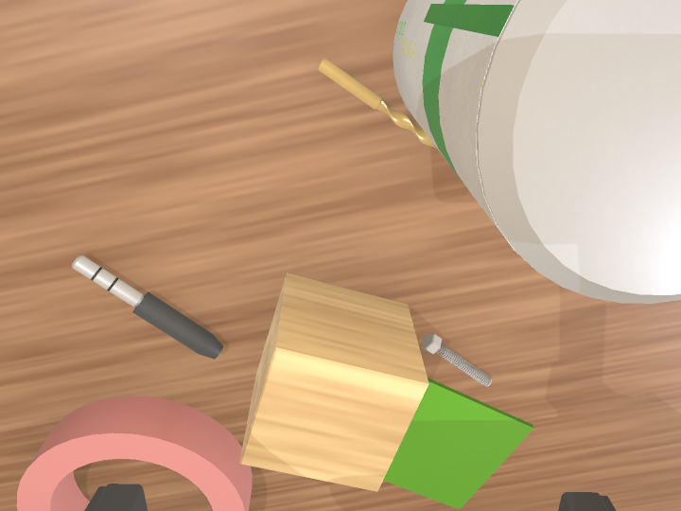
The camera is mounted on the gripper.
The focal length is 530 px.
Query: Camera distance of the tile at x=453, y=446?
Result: 0.263m
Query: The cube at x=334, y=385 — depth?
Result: 0.180m
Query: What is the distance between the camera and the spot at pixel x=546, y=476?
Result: 0.278m
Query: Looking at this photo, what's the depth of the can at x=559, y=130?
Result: 0.076m
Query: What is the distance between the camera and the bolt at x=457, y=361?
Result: 0.237m
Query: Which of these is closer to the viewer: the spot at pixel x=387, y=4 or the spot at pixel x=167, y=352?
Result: the spot at pixel x=387, y=4
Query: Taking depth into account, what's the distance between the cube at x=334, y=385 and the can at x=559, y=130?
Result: 0.126m
